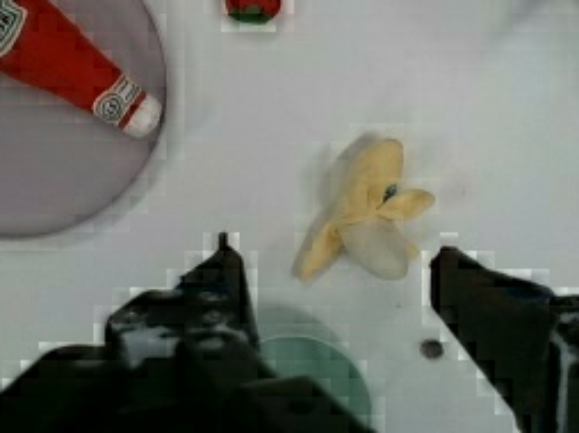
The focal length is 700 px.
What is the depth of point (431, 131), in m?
0.58
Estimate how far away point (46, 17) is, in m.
0.53
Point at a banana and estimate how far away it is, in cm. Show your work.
Location: (365, 213)
Endpoints: (335, 201), (411, 244)
Apparent span = √((411 - 335)² + (244 - 201)²) = 87 px
Physical span ≈ 7.1 cm
Depth = focal length × physical span / apparent span = 700 × 7.1 / 87 = 57.1 cm
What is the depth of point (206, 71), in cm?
57.7
